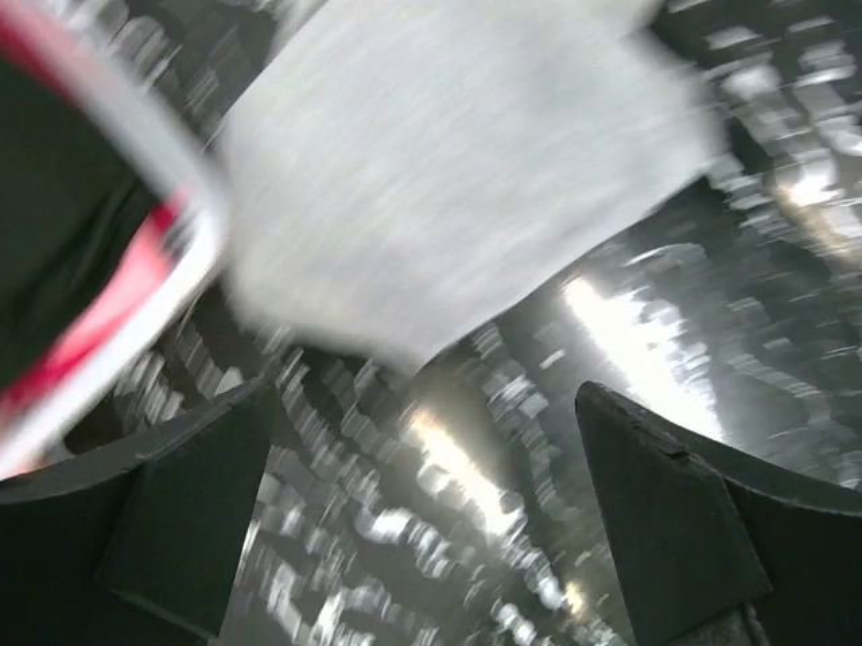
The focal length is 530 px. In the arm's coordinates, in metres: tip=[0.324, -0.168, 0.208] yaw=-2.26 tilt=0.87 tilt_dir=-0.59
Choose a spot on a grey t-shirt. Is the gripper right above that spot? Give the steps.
Grey t-shirt: pixel (428, 154)
Spot straight below the gripper: (464, 358)
Gap right in the picture ≈ -0.025 m
Gap up in the picture ≈ 0.132 m
Picture right, in the arm's axes = (cos(yaw), sin(yaw)) = (cos(-2.26), sin(-2.26)) = (-0.636, -0.772)
Picture up, in the arm's axes = (-sin(yaw), cos(yaw)) = (0.772, -0.636)
Move = gap right × picture right + gap up × picture up = -0.025 × (-0.636, -0.772) + 0.132 × (0.772, -0.636) = (0.118, -0.065) m
Goal = tip + move = (0.324, -0.168) + (0.118, -0.065) = (0.442, -0.233) m
Length of the move = √(0.118² + (-0.065)²) = 0.135 m
Lined up (within 0.02 m)? 0.135 ≥ 0.02, so no
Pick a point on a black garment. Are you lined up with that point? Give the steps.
Black garment: pixel (76, 205)
Spot straight below the gripper: (464, 358)
Gap right in the picture ≈ -0.221 m
Gap up in the picture ≈ 0.087 m
Picture right, in the arm's axes = (cos(yaw), sin(yaw)) = (cos(-2.26), sin(-2.26)) = (-0.636, -0.772)
Picture up, in the arm's axes = (-sin(yaw), cos(yaw)) = (0.772, -0.636)
Move = gap right × picture right + gap up × picture up = -0.221 × (-0.636, -0.772) + 0.087 × (0.772, -0.636) = (0.208, 0.115) m
Goal = tip + move = (0.324, -0.168) + (0.208, 0.115) = (0.532, -0.053) m
Length of the move = √(0.208² + 0.115²) = 0.238 m
Lined up (within 0.02 m)? 0.238 ≥ 0.02, so no
